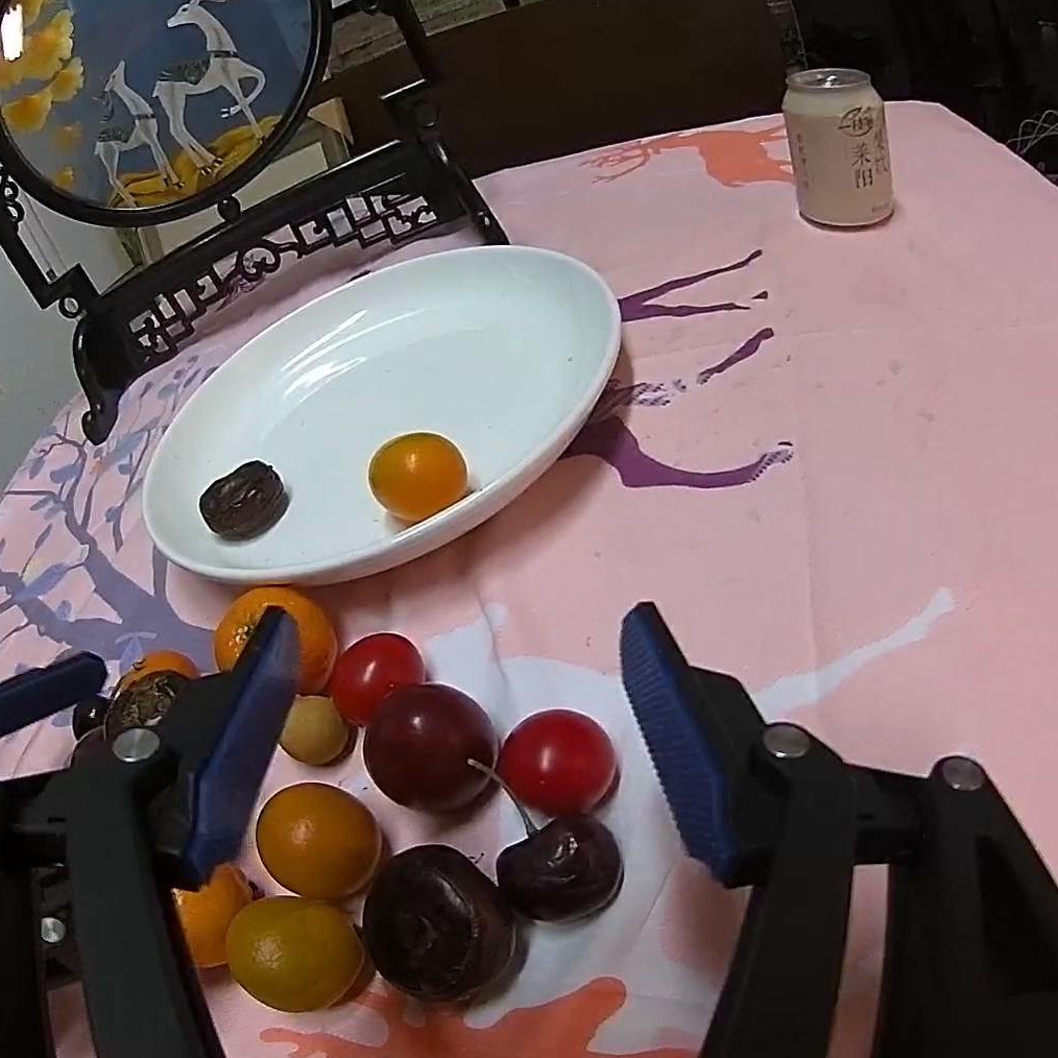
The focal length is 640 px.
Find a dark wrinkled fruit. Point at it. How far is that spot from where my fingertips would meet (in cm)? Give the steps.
Where the fingertips would meet: at (470, 631), depth ≈ 12.9 cm
Dark wrinkled fruit: at (244, 500), depth ≈ 27.6 cm
Forward = object depth - fingertip depth = 27.6 - 12.9 = 14.7 cm
Right of the fingertips ≈ -10.0 cm
Down from the fingertips ≈ -1.6 cm
Distance = √(forward² + right² + down²) = √(14.7² + (-10.0)² + (-1.6)²) = 17.9 cm
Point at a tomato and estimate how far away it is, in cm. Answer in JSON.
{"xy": [558, 760], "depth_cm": 14.6}
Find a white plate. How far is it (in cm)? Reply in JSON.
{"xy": [527, 293], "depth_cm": 35.1}
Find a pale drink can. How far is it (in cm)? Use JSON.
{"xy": [838, 146], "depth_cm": 28.5}
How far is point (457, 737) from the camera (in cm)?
16.0
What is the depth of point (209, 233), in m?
0.489
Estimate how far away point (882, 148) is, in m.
0.281
